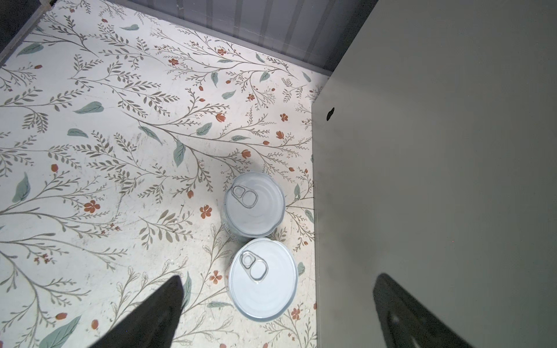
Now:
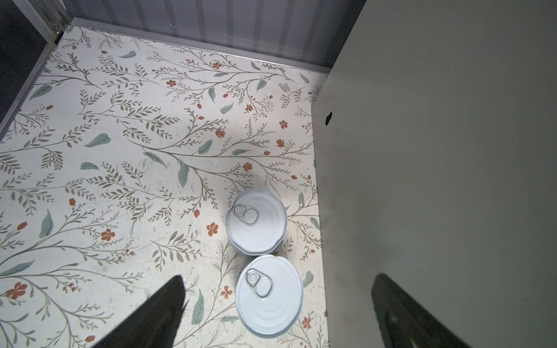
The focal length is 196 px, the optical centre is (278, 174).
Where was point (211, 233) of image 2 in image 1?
[204, 216]
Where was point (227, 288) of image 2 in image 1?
[217, 273]
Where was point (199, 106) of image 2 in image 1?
[201, 88]
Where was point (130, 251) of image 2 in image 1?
[116, 226]
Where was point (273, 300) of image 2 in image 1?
[267, 284]
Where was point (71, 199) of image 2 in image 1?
[54, 165]
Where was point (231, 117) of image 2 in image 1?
[232, 103]
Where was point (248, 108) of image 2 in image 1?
[250, 97]
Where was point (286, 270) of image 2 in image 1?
[281, 255]
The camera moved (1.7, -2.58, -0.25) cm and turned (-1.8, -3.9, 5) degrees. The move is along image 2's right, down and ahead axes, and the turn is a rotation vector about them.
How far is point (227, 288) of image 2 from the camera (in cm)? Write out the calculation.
Match in image 1: (217, 273)
Lens distortion: small, but non-square pixels can throw off triangulation
Depth ≈ 25.7 cm
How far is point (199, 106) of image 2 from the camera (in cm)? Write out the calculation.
Match in image 1: (201, 88)
Lens distortion: small, but non-square pixels can throw off triangulation
Depth ≈ 34.6 cm
